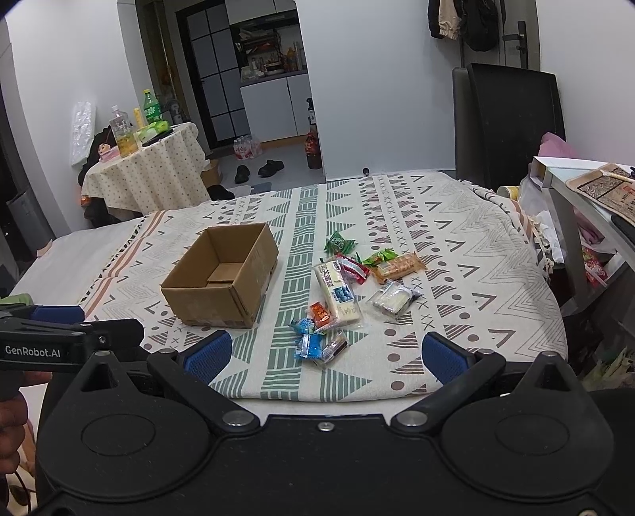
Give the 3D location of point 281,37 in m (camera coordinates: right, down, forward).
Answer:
(-0.486, -2.455, 2.539)

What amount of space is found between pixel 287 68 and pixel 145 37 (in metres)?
1.841

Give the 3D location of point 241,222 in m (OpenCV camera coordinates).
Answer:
(-0.244, -0.112, 0.834)

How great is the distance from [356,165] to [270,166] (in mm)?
787

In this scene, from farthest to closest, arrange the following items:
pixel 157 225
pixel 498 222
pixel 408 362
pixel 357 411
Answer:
pixel 157 225 > pixel 498 222 > pixel 408 362 > pixel 357 411

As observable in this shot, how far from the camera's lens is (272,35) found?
8.153 ft

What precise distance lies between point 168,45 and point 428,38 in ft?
9.870

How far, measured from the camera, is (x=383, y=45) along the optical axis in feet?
4.335

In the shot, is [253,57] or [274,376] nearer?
[274,376]

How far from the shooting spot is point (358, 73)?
1.442m

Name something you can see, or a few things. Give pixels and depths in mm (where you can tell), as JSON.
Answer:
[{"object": "patterned bedspread", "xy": [457, 254], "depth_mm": 554}, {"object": "orange biscuit pack", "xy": [399, 266], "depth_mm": 531}, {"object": "clear pack", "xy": [394, 298]}, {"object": "empty open cardboard box", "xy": [222, 276], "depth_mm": 616}, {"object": "black chair", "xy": [508, 119], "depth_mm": 692}, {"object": "long white pack", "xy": [337, 290], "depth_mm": 486}]

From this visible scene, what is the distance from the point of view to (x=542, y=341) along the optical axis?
34.8 cm

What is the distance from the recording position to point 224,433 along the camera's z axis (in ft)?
0.167

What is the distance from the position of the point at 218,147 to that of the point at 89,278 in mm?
3073

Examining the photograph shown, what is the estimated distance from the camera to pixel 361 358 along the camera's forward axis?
0.415m

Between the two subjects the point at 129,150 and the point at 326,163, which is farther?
the point at 326,163

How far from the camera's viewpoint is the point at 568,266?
47.7cm

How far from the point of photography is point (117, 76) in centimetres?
131.6
